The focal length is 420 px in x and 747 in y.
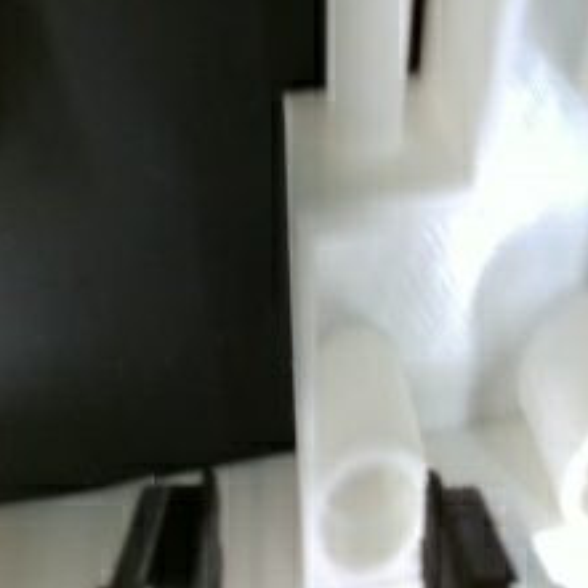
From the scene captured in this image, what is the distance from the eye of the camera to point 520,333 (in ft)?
0.433

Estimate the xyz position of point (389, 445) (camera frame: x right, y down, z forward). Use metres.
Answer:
(0.023, 0.021, 0.102)

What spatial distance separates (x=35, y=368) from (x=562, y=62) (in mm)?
147

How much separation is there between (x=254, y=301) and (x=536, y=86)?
7.9 cm

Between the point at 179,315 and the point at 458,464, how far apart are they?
88 millimetres

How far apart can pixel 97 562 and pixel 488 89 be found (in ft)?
0.429

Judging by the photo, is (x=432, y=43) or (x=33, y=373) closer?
(x=432, y=43)

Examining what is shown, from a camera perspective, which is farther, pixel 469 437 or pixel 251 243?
pixel 469 437

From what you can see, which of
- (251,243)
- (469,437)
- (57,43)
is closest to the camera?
(57,43)

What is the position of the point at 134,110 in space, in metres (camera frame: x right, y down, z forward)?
(-0.037, -0.024, 0.097)

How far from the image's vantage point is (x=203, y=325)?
0.394ft

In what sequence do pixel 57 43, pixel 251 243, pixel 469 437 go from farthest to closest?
1. pixel 469 437
2. pixel 251 243
3. pixel 57 43

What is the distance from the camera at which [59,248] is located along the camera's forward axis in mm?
108

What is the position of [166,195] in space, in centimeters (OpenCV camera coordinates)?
(-3.2, -1.4, 10.5)

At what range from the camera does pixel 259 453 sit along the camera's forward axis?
14.0 cm

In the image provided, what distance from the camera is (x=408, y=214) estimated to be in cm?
11.3

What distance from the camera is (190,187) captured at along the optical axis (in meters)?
0.105

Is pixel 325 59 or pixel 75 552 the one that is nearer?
pixel 325 59

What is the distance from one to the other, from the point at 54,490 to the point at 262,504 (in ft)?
0.220

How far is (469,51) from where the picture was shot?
99 mm

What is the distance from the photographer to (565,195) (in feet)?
0.379

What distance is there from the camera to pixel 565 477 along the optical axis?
11.6 centimetres
